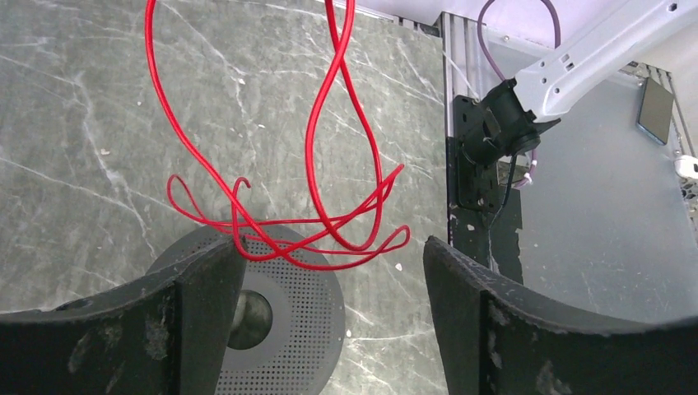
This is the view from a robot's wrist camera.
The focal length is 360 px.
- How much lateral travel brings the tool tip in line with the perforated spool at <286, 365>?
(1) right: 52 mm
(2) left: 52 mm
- 2
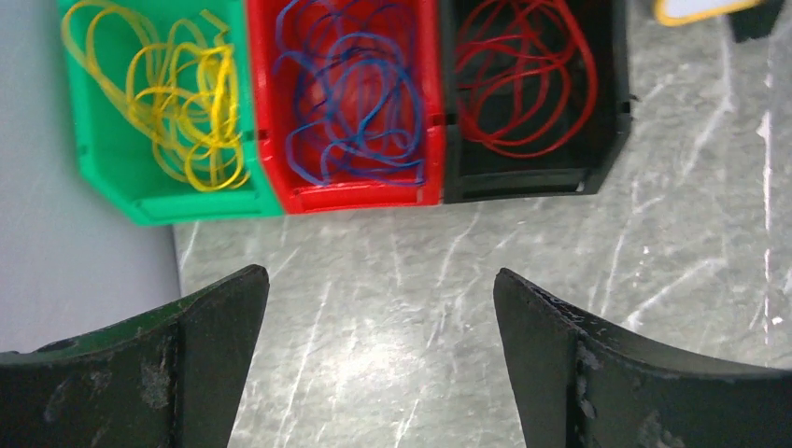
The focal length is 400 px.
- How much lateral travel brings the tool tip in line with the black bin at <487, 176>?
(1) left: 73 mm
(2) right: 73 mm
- 2
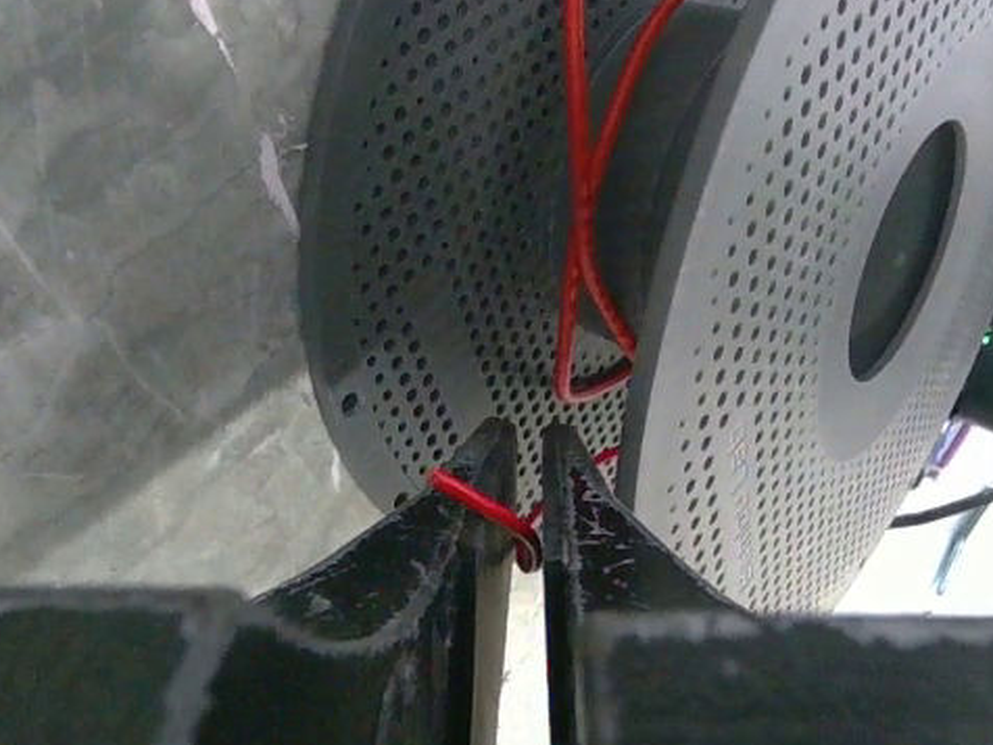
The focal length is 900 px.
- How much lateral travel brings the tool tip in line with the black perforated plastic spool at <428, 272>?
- Left: 19 mm.
